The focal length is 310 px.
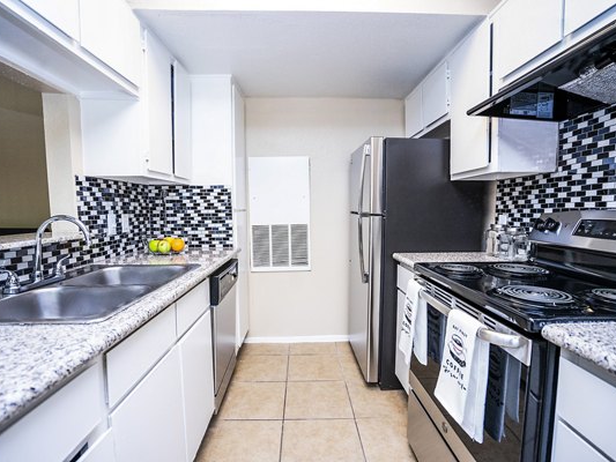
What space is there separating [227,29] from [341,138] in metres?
1.33

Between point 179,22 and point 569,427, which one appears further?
point 179,22

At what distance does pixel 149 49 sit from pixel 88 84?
1.28ft

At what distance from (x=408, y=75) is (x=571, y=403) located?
2200 millimetres

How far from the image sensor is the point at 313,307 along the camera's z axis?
2.83 m

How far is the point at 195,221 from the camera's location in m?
2.35

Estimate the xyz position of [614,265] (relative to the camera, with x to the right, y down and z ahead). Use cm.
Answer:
(115, 13, 114)

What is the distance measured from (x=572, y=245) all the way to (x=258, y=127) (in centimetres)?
234

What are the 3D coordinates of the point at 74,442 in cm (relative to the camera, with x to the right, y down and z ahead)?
(-50, 46, 67)

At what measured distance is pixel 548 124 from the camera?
4.86 ft

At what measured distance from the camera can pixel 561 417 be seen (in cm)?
74

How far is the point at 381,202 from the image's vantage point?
1.95 metres

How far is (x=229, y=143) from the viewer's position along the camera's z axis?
228 centimetres

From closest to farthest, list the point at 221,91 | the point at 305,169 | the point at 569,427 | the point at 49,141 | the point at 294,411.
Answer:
the point at 569,427 → the point at 49,141 → the point at 294,411 → the point at 221,91 → the point at 305,169

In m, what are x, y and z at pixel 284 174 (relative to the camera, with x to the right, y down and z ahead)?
(-0.20, -0.50, 2.72)

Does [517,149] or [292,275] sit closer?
[517,149]

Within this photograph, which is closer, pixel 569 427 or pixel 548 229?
pixel 569 427

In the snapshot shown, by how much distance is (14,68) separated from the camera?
125 centimetres

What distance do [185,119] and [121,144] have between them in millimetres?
643

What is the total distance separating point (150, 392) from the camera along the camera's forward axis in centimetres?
102

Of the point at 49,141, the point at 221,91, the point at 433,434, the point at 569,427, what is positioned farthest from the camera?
the point at 221,91

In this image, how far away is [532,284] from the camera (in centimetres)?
117

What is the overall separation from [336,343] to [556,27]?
2537 millimetres
